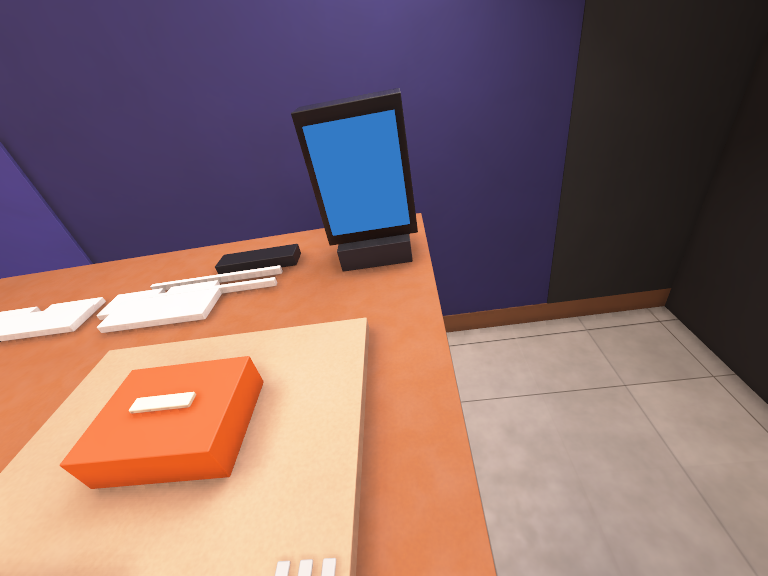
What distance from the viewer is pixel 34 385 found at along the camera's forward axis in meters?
0.648

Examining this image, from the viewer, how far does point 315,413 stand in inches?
18.06

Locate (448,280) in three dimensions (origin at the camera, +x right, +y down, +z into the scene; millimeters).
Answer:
(266, -31, 1440)

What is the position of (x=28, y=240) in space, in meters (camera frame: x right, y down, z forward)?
(-1.341, -0.179, 1.318)

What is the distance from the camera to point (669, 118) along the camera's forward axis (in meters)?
1.081

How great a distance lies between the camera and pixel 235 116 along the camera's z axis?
108.6 centimetres

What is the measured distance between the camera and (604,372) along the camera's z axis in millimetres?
1295

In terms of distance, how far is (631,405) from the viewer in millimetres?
1175

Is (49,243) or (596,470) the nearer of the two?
(596,470)

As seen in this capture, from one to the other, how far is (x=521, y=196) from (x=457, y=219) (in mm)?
232

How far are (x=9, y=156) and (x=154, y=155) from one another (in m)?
0.469

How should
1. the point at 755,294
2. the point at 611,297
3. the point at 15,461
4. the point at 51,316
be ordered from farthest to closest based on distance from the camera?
the point at 611,297 → the point at 755,294 → the point at 51,316 → the point at 15,461

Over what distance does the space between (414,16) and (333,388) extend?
996mm

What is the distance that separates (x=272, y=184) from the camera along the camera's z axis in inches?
47.62

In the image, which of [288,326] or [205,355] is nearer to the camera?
[205,355]

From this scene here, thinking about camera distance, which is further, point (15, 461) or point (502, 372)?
point (502, 372)

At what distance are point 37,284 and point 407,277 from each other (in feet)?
3.631

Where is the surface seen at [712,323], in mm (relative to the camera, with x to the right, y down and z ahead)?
(1194, 129, 1270)

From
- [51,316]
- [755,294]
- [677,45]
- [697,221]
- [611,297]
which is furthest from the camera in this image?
[611,297]

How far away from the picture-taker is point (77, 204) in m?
1.254

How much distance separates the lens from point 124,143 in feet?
3.717

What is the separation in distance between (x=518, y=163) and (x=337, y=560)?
1.183 metres

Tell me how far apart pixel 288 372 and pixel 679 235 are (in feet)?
4.973
